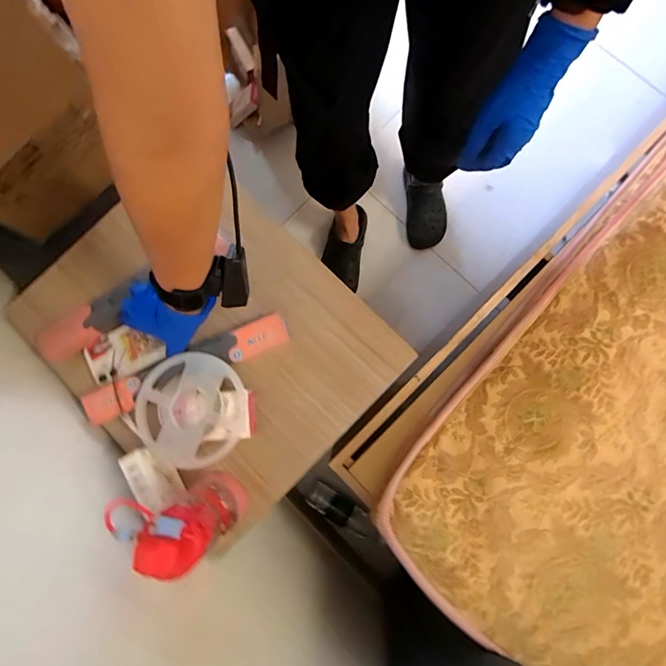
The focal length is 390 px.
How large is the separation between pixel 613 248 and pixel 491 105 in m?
0.38

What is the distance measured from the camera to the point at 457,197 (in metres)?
1.13

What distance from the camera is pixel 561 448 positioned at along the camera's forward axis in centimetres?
57.7

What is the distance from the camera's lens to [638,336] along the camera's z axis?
1.973ft

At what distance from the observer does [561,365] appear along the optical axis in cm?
60.5

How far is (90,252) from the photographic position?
0.61 meters

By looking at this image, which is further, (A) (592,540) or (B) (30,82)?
(A) (592,540)

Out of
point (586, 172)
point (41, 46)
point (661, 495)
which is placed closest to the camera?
point (41, 46)

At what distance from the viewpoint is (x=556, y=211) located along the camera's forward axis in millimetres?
1020

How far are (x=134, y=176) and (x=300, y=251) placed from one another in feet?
1.14

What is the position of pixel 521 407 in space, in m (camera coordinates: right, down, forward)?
(0.290, 0.116, 0.601)

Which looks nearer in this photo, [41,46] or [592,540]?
[41,46]

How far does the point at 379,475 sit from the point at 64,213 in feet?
2.33

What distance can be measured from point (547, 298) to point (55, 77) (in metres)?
0.79

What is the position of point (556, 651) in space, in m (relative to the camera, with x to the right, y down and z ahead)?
(0.316, 0.449, 0.550)

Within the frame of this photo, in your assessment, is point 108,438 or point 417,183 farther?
point 417,183

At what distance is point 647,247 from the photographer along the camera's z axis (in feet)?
2.07

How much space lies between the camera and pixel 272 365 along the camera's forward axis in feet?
1.93

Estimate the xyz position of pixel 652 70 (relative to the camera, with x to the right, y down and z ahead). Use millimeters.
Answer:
(807, -661, 984)

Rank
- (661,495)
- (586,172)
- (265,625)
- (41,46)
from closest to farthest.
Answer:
1. (41,46)
2. (661,495)
3. (265,625)
4. (586,172)

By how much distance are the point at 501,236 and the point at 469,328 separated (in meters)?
0.50

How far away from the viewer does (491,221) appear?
3.593 ft

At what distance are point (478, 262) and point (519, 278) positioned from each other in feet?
1.31
